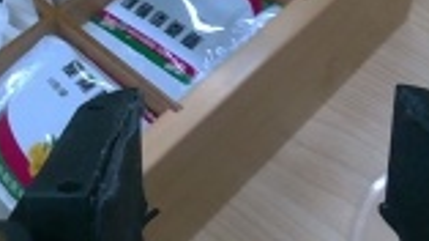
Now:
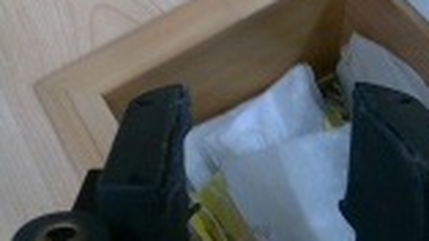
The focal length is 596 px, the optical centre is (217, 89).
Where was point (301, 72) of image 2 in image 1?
out of view
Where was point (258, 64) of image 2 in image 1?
out of view
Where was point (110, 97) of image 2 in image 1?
out of view
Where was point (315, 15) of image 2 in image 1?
out of view
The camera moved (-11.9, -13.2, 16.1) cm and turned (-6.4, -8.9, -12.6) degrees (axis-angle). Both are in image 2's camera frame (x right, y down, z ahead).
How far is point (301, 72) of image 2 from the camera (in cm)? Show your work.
Same point in image 1: out of view, so can't triangulate
Estimated depth ≈ 15.9 cm
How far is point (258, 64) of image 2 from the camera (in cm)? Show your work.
Same point in image 1: out of view, so can't triangulate
Estimated depth ≈ 15.1 cm
